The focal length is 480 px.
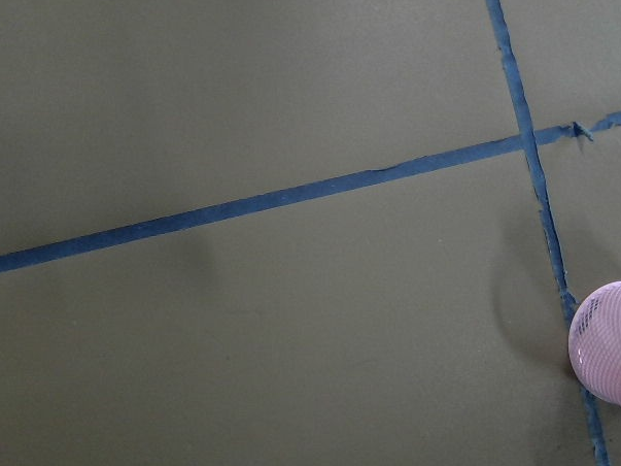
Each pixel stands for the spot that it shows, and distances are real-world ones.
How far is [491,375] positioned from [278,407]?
0.141m

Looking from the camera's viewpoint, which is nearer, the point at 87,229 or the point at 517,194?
the point at 87,229

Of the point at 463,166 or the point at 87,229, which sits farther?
the point at 463,166

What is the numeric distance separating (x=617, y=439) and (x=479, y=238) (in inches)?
6.57

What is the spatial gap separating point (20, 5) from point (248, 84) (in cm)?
14.8

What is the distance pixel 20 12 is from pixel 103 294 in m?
0.181

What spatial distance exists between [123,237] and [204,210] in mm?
52

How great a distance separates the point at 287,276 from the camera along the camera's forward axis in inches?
12.00

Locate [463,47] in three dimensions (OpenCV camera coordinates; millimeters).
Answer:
(102, -123, 317)

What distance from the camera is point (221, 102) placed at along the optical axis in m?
0.303

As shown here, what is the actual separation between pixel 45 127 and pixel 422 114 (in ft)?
0.780

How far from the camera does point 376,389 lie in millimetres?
308

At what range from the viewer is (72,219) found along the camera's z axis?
29.5 cm

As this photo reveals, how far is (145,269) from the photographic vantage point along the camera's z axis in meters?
0.298

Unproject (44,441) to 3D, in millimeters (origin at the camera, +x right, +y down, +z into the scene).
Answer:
(-162, 127, 291)

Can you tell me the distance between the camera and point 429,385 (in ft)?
1.021

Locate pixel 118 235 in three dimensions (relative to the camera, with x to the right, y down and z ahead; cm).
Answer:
(-11.9, 0.2, 29.7)

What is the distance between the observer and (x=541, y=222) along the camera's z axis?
0.319 m

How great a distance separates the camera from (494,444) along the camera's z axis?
0.314 m

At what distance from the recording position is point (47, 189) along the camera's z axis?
29.4 centimetres
